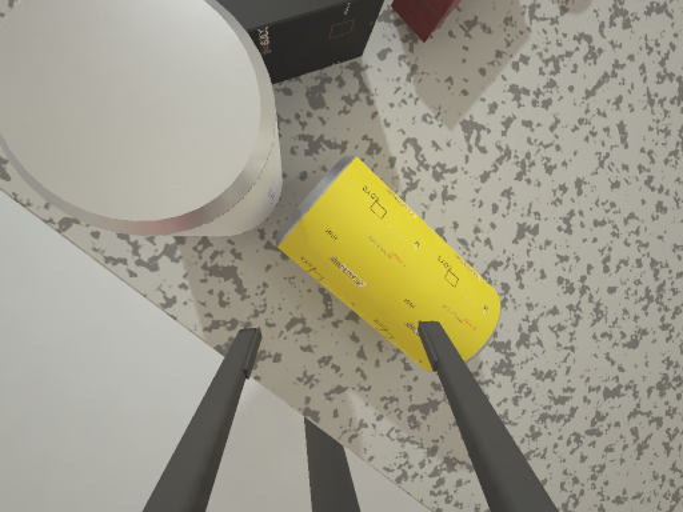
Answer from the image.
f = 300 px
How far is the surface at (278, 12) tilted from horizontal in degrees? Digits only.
1
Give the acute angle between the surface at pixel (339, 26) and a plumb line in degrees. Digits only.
0
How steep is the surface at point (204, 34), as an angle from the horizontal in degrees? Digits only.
0
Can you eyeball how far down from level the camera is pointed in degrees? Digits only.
79
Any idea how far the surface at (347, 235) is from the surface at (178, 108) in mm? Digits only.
80
